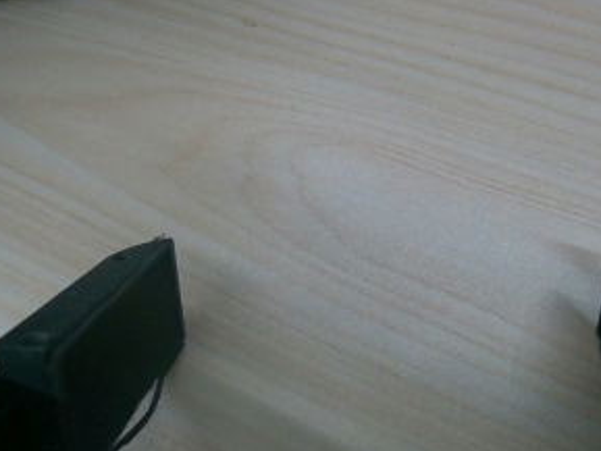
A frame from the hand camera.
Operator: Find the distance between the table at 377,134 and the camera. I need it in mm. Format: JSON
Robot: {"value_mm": 123}
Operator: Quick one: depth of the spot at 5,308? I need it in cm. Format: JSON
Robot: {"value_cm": 10.9}
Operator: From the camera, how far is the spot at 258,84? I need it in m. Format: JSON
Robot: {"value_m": 0.135}
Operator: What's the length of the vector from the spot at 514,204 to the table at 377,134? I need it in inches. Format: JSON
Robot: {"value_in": 1.6}
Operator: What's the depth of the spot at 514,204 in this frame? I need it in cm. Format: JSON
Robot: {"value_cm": 10.8}
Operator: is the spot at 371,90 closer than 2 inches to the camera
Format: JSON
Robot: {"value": false}
